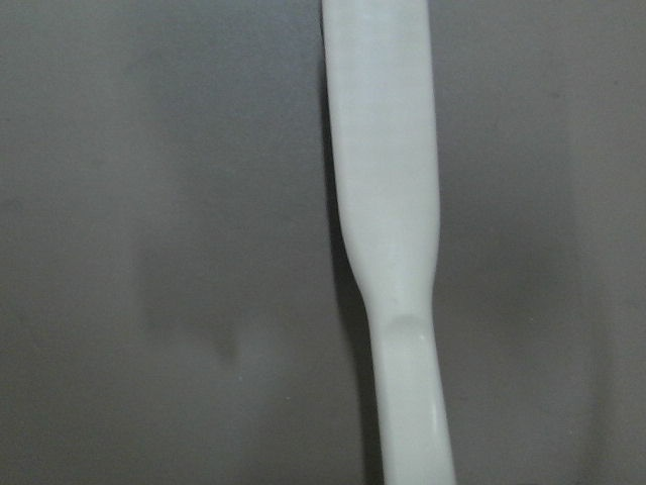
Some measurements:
From the lens, pixel 175,453 is about 9.3 inches away.
Pixel 60,469 appears at a camera distance of 9.3 inches.
The estimated depth of pixel 446,81 from the camera is 9.2 inches.
Pixel 511,154 lies at roughly 9.2 inches from the camera.
In camera coordinates, pixel 150,291 has a depth of 9.2 inches.
Measured from the camera, pixel 345,295 is 9.3 inches away.
Pixel 60,469 lies at a distance from pixel 511,154 of about 11.0 inches.
The distance between the camera and pixel 39,44 comes out to 9.1 inches.
